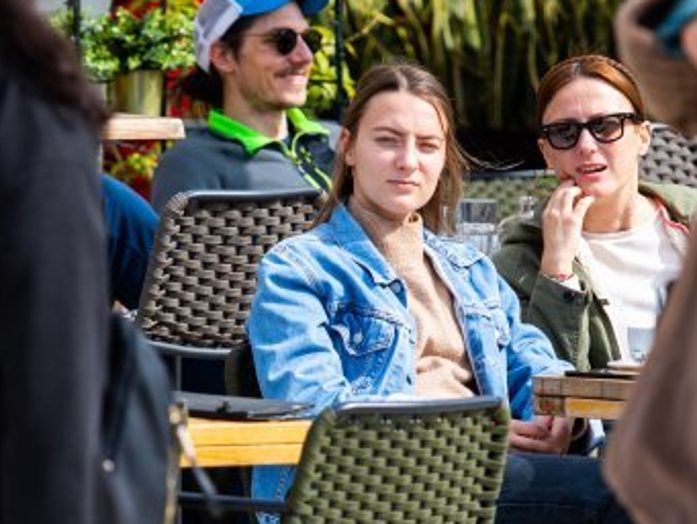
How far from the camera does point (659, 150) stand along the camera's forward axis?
589 inches

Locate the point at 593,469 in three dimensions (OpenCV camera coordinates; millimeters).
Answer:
(416, 352, 10530)

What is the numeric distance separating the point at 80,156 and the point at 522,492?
3.88 meters

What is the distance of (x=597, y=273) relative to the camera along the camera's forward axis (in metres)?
11.7

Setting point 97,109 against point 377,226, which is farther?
point 377,226

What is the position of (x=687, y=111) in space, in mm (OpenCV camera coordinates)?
(377, -167, 6895)

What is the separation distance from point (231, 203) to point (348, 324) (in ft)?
5.84

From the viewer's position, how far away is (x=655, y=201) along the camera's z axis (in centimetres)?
1196

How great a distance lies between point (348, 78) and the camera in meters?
18.1

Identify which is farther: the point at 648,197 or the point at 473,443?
the point at 648,197

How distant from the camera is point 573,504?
10.4m

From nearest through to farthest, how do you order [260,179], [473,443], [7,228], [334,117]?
1. [7,228]
2. [473,443]
3. [260,179]
4. [334,117]

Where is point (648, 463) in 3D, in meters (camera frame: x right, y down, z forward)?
(0.33, 0.22, 6.75)

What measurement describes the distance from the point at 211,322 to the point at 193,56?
3.19m

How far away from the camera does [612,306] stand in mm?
11571

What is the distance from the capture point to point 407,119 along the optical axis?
10878mm

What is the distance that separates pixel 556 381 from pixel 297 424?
89 centimetres

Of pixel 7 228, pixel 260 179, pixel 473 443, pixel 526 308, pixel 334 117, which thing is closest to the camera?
pixel 7 228

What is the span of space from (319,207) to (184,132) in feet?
10.0

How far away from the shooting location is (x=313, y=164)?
1441 centimetres

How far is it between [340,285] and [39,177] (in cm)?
420

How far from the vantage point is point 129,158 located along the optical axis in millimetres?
15696
